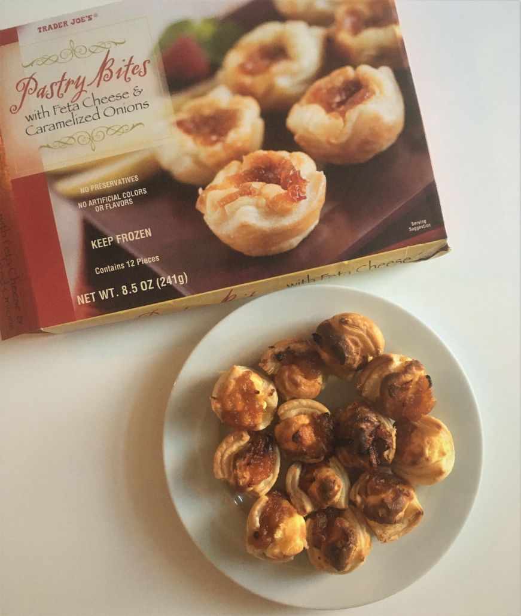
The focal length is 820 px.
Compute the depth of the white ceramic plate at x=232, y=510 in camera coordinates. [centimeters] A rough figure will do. 51 centimeters
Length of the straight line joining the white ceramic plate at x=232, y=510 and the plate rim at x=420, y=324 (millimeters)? 165 millimeters
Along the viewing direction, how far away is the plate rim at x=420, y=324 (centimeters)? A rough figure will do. 51 centimeters
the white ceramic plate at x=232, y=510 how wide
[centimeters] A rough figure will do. 20 centimeters
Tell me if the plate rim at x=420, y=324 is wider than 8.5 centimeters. yes
